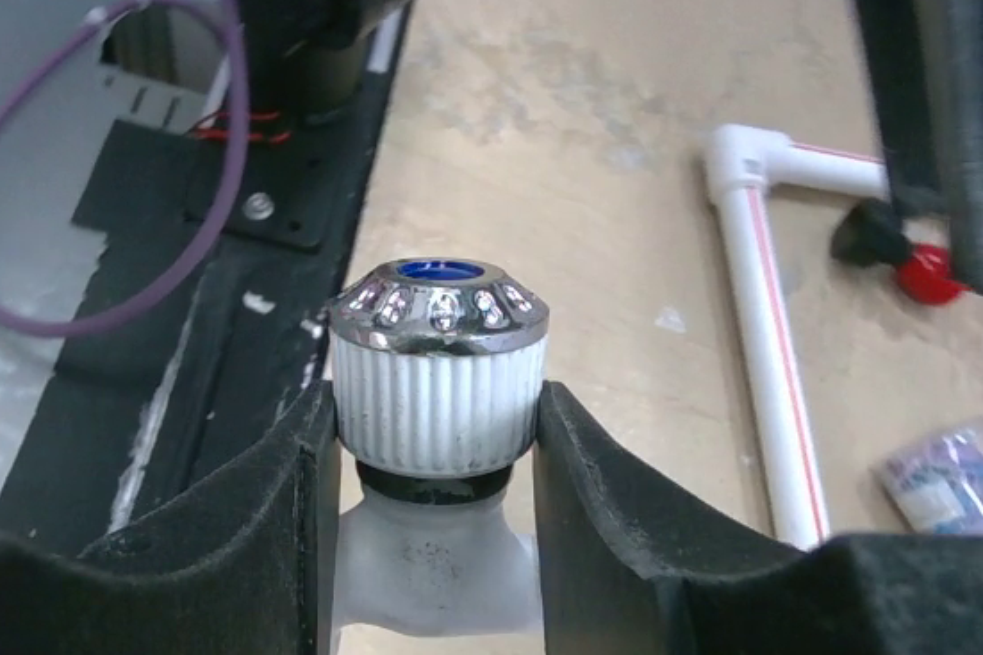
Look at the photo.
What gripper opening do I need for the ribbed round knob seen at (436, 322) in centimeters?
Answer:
3.5 cm
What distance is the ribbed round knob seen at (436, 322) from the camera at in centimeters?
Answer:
12.1 cm
